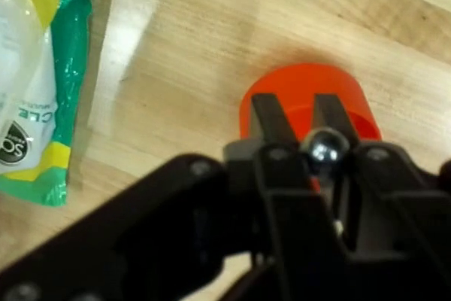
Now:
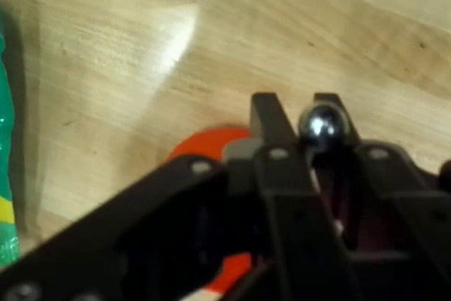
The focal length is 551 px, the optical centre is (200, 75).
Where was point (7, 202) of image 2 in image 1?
[66, 148]
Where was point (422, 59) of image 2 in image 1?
[423, 29]
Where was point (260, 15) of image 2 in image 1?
out of view
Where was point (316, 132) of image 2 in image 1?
moved
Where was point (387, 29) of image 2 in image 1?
[398, 5]
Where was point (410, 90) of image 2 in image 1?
[411, 53]
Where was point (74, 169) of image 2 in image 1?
[124, 121]
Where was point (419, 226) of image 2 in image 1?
on the gripper
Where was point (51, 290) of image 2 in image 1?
on the gripper
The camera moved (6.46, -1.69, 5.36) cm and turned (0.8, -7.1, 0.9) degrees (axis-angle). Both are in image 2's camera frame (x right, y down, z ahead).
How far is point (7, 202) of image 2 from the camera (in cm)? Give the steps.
Match in image 1: (66, 148)
Lens distortion: small
Corrected for the turn = (66, 148) rotated by (-0.8, 7.1, -0.9) degrees = (138, 156)
Shift in x = 138 − 7 = 131 px
Pixels from centre = 138 − 200 = -62 px
Depth = (focal length × move right − pixels from centre × move ahead) / shift = (551 × 6.46 − (-62) × 5.36) / 131 = (3559.46 − (-332.32)) / 131 = 3891.78 / 131 = 29.7 cm
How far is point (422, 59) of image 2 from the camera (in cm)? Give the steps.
Match in image 1: (423, 29)
Lens distortion: small
Corrected for the turn = (423, 29) rotated by (-0.8, 7.1, -0.9) degrees = (506, 30)
Shift in x = 506 − 422 = 84 px
Pixels from centre = 506 − 200 = 306 px
Depth = (focal length × move right − pixels from centre × move ahead) / shift = (551 × 6.46 − 306 × 5.36) / 84 = (3559.46 − 1640.16) / 84 = 1919.3 / 84 = 22.8 cm
